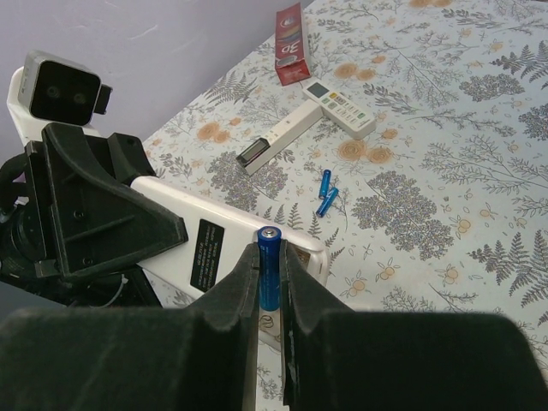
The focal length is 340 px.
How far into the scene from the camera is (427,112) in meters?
0.46

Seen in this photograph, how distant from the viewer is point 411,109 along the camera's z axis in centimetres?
47.3

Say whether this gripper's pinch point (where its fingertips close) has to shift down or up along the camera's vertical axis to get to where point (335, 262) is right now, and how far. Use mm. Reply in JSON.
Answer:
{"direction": "down", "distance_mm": 43}

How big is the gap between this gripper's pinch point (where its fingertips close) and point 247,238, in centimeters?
1.4

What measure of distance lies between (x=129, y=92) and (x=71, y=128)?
481mm

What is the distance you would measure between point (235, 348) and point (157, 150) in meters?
0.65

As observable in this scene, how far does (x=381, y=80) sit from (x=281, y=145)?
190mm

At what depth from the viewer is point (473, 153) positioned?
1.317ft

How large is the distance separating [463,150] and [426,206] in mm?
92

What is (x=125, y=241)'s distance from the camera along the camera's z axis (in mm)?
192

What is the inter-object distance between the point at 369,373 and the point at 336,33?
713 mm

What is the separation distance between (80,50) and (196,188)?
311 mm

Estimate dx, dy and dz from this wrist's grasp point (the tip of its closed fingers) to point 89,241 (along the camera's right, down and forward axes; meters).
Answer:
(-0.111, 0.000, 0.053)

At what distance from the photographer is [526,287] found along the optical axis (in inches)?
12.16

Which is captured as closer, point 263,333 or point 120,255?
point 263,333

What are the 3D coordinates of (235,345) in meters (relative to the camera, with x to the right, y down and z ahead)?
(-0.006, 0.020, 0.048)

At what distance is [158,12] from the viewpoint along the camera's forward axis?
60.4 centimetres

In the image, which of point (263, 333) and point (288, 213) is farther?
point (288, 213)

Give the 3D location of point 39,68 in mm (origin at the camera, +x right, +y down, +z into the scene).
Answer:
(-152, -91, 215)

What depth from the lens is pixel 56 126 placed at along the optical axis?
208mm

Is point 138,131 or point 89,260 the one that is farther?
point 138,131

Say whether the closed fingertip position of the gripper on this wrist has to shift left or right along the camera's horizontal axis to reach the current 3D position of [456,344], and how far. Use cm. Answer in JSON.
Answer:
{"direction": "right", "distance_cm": 1.9}

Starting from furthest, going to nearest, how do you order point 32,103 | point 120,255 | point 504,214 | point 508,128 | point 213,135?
1. point 213,135
2. point 508,128
3. point 504,214
4. point 32,103
5. point 120,255

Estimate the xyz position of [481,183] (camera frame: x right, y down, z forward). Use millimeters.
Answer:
(235, -29, 378)

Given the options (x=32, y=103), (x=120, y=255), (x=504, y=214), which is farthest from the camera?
(x=504, y=214)

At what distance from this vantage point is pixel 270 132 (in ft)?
1.69

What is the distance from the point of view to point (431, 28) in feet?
1.81
